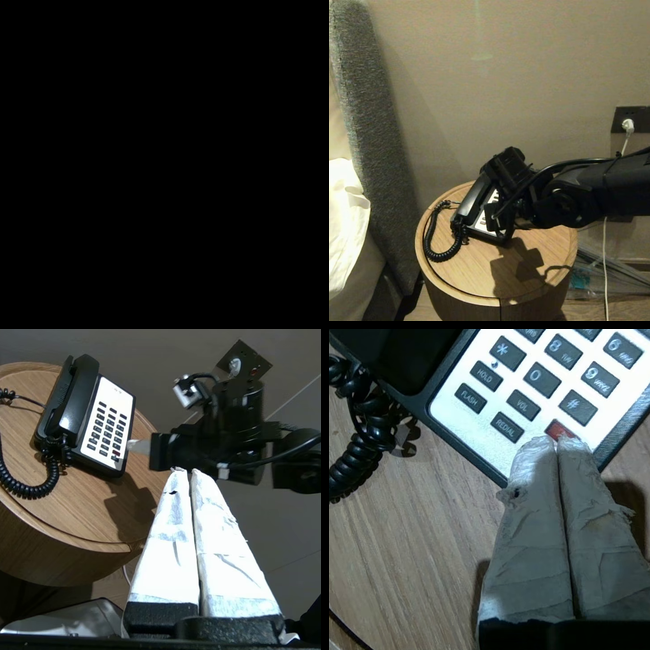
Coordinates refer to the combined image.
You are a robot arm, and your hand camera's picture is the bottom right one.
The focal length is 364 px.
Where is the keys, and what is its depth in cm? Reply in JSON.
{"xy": [567, 350], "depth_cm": 15.8}
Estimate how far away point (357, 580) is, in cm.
20.9
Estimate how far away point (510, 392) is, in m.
0.165
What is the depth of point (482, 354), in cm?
16.6
